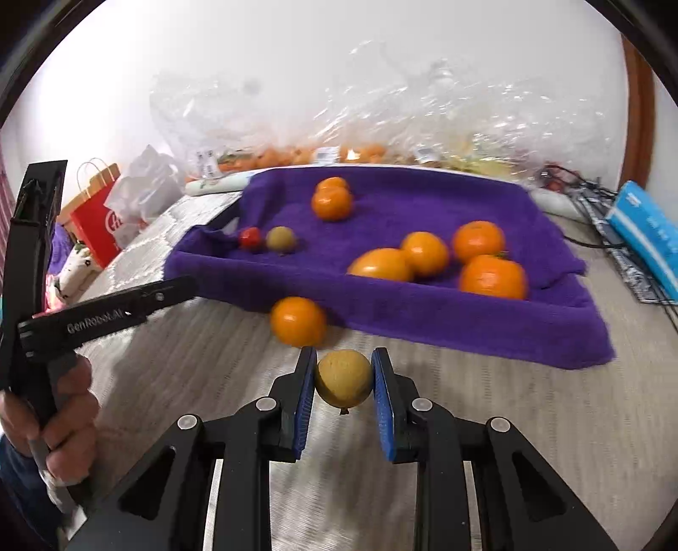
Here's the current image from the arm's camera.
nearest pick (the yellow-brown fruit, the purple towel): The yellow-brown fruit
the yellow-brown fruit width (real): 26 mm
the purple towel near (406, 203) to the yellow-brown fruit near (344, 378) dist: 239 mm
